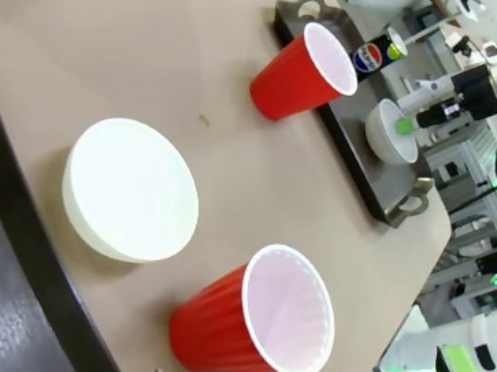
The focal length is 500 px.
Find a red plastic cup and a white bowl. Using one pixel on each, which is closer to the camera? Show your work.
Red plastic cup: pixel (310, 73), depth ≈ 53.8 cm
White bowl: pixel (130, 196), depth ≈ 34.8 cm
Comparison: 34.8 < 53.8
Closer: white bowl
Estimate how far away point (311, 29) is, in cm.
55.9
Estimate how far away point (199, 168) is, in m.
0.484
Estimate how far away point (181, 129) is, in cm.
48.6
